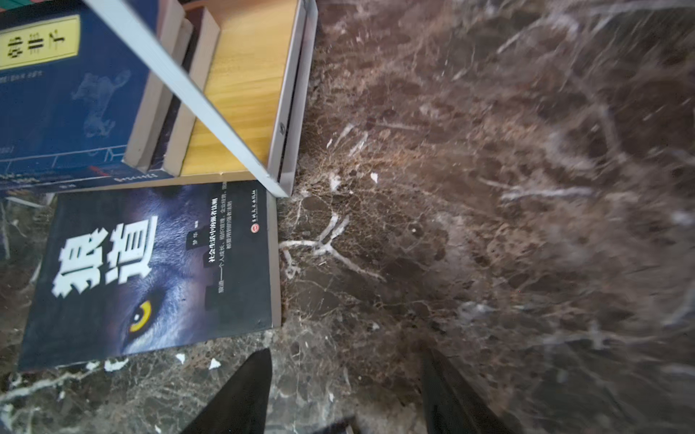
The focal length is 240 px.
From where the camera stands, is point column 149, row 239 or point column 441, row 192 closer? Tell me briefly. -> That would be point column 441, row 192.
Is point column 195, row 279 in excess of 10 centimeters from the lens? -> Yep
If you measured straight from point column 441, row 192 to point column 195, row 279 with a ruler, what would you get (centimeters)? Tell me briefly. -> Around 18.1 centimeters.
